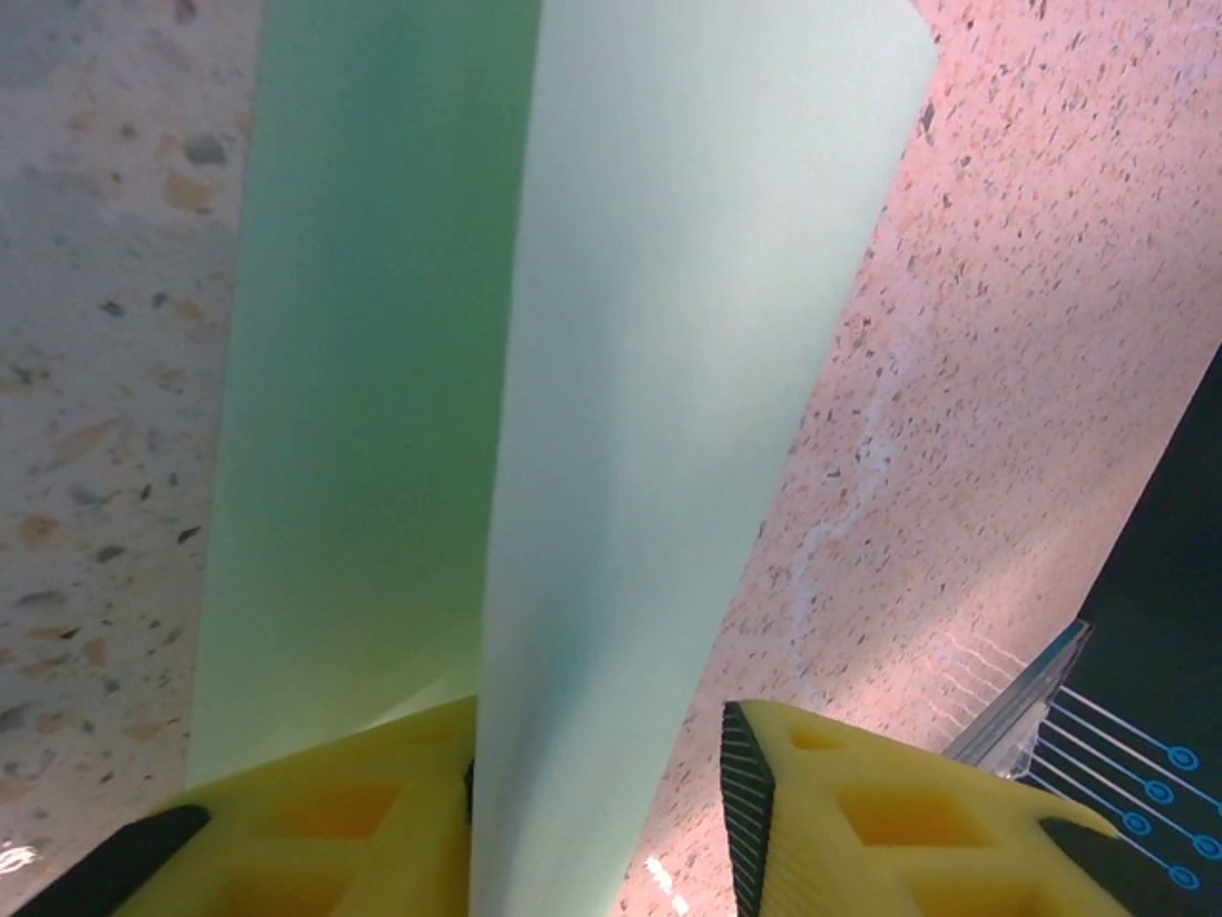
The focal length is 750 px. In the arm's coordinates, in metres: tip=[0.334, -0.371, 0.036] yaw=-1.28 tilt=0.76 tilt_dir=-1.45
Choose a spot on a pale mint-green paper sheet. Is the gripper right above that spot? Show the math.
Pale mint-green paper sheet: pixel (384, 176)
Spot straight below the gripper: (546, 661)
Error right in the picture ≈ -0.008 m
Error up in the picture ≈ 0.064 m
Picture right, in the arm's axes = (cos(yaw), sin(yaw)) = (cos(-1.28), sin(-1.28)) = (0.287, -0.958)
Picture up, in the arm's axes = (-sin(yaw), cos(yaw)) = (0.958, 0.287)
Move = error right × picture right + error up × picture up = -0.008 × (0.287, -0.958) + 0.064 × (0.958, 0.287) = (0.059, 0.026) m
Target = tip + move = (0.334, -0.371) + (0.059, 0.026) = (0.393, -0.345) m
Length of the move = √(0.059² + 0.026²) = 0.064 m
Lined up (within 0.02 m)? 0.064 ≥ 0.02, so no
